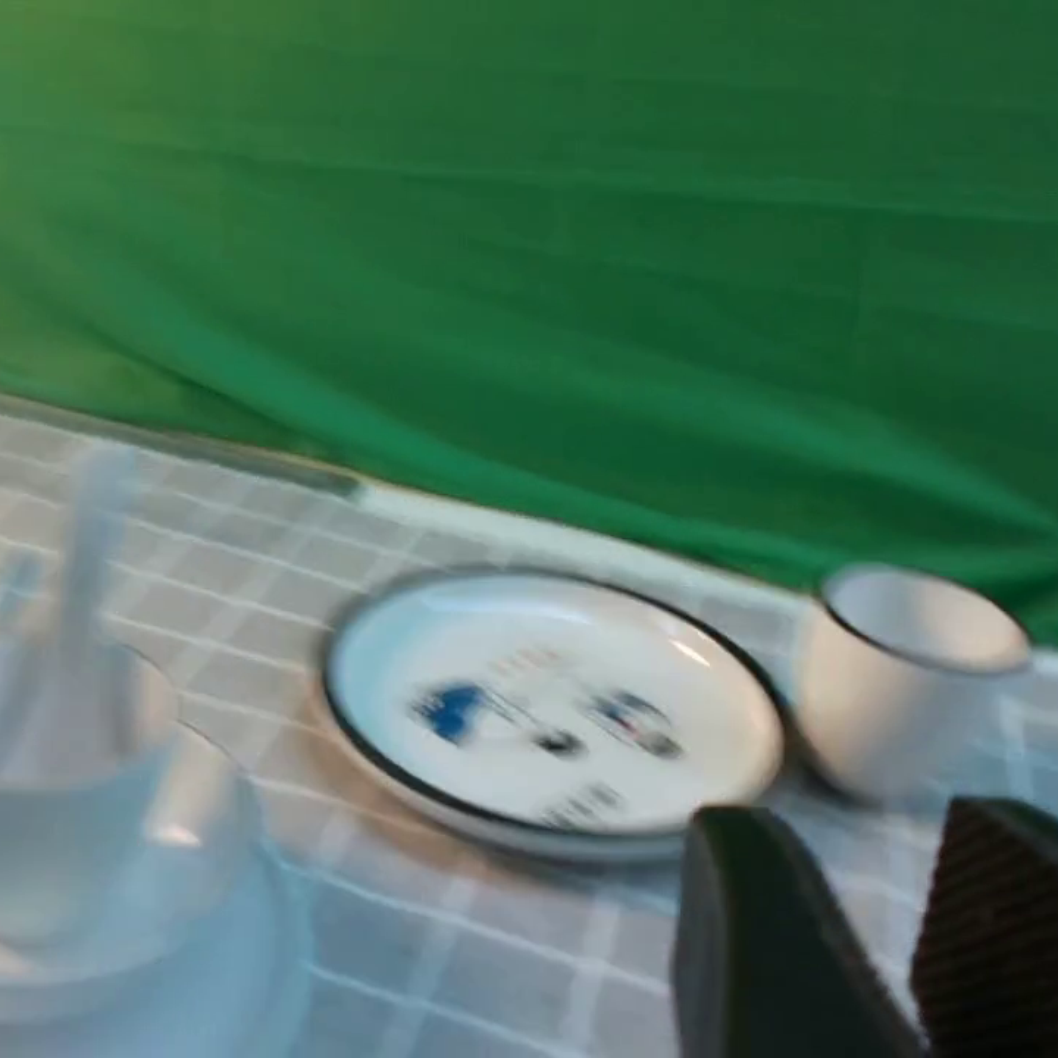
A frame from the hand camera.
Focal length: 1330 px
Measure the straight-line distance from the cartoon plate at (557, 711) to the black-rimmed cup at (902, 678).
About 133 mm.
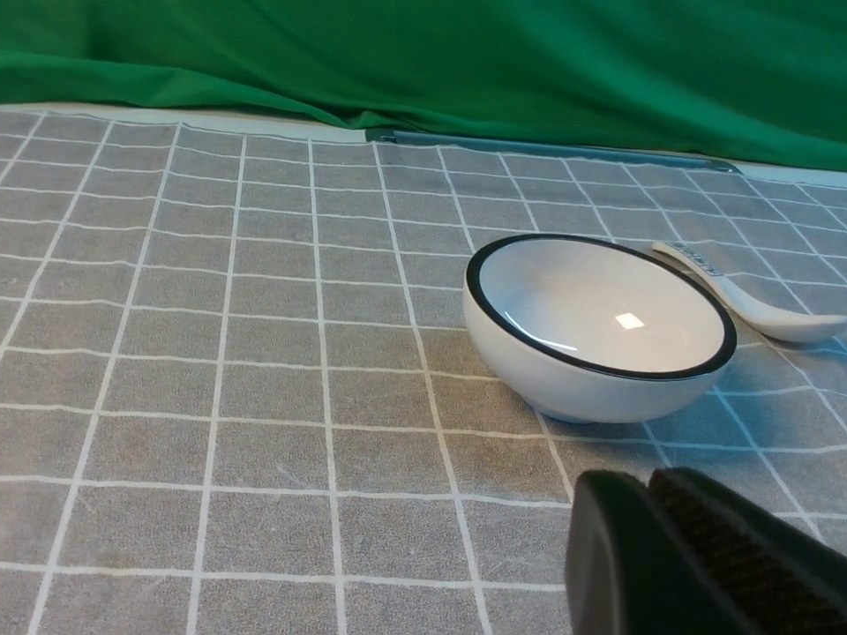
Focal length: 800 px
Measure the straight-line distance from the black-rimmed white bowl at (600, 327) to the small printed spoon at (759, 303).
About 137 mm.
